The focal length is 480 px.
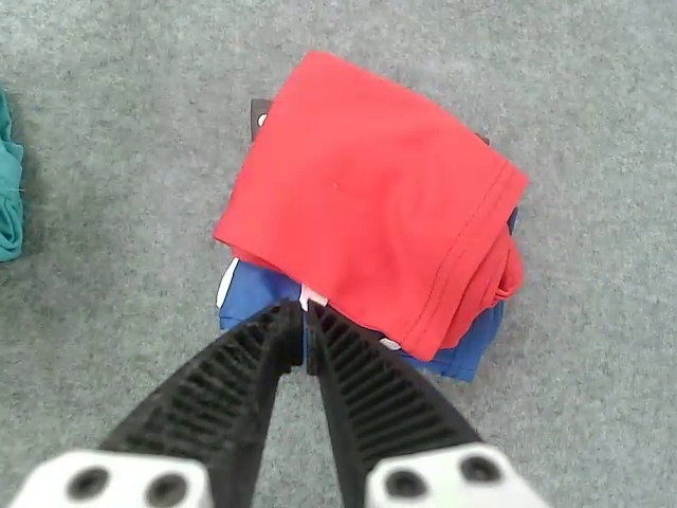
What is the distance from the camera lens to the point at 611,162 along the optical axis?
0.415m

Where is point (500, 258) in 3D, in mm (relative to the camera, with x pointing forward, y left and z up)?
(258, -90, -5)

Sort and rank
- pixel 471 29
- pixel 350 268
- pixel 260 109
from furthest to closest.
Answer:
pixel 471 29 → pixel 260 109 → pixel 350 268

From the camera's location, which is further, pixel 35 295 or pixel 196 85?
pixel 196 85

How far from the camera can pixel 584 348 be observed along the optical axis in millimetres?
379

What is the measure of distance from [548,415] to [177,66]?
370mm

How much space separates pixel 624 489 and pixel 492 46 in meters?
0.367

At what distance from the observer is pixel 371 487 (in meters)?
0.073

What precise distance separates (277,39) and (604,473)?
40.9cm

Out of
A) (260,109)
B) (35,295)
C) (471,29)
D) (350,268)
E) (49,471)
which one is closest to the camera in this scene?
(49,471)

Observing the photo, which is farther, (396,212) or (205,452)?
(396,212)

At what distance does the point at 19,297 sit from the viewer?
0.288 metres

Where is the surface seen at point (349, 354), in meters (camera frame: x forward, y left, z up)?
(0.112, -0.004, -0.025)

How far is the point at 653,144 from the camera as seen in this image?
429 mm

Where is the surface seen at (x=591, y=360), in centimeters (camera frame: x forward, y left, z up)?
(37.9, -20.3, -8.8)

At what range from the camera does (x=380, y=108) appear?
0.282m

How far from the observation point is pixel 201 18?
345mm

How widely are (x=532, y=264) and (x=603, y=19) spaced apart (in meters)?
0.244

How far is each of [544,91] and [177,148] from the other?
0.303 meters

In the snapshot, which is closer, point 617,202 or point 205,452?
point 205,452

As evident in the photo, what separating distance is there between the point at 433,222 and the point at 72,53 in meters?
0.261

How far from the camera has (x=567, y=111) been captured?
412 mm

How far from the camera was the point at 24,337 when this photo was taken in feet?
0.937
